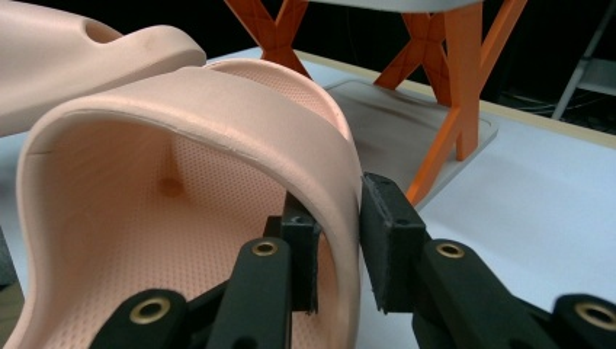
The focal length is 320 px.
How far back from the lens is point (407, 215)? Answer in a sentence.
I'd estimate 7.6 centimetres.
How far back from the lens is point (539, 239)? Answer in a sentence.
I'd estimate 25.0 centimetres.
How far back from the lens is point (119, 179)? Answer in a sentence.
I'd estimate 13.7 centimetres.
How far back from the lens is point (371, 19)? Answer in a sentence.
I'd estimate 154.6 centimetres.
